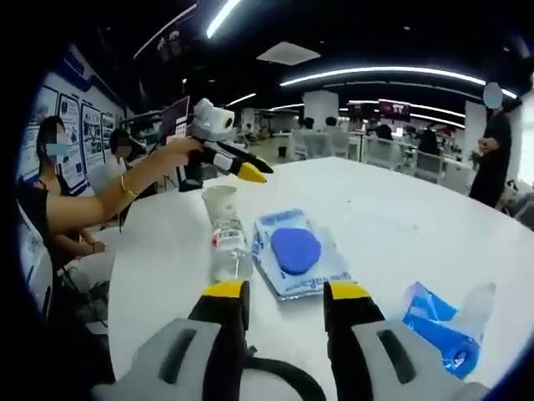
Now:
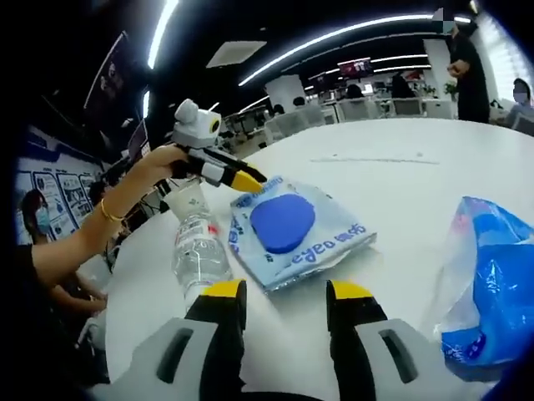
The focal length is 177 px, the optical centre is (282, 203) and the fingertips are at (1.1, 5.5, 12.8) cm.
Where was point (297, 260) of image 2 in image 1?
[304, 284]
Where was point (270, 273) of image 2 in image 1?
[283, 287]
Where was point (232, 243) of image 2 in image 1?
[255, 254]
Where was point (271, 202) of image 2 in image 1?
[290, 230]
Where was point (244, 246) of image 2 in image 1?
[264, 259]
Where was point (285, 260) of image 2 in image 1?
[295, 281]
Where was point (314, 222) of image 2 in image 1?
[318, 259]
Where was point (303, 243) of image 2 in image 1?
[308, 272]
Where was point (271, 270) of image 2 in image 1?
[284, 285]
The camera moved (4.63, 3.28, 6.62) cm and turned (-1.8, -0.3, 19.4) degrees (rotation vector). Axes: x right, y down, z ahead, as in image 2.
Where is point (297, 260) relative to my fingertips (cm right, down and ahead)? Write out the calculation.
In image 1: (304, 284)
Lens distortion: too large to triangulate
Depth by eye ~ 13.5 cm
Right of the camera ~ 1.2 cm
Down from the camera ~ 4.5 cm
Offset = (right, down, depth) - fingertips = (1.2, 4.5, 13.5) - (1.1, 5.5, 12.8) = (0.1, -1.0, 0.7) cm
Between the fingers? maybe
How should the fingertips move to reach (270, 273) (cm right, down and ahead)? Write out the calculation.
In image 1: (283, 287)
Lens distortion: too large to triangulate
Depth by eye ~ 14.8 cm
Right of the camera ~ -1.1 cm
Down from the camera ~ 6.2 cm
Offset = (right, down, depth) - fingertips = (-1.1, 6.2, 14.8) - (1.1, 5.5, 12.8) = (-2.2, 0.7, 2.0) cm
Between the fingers? no
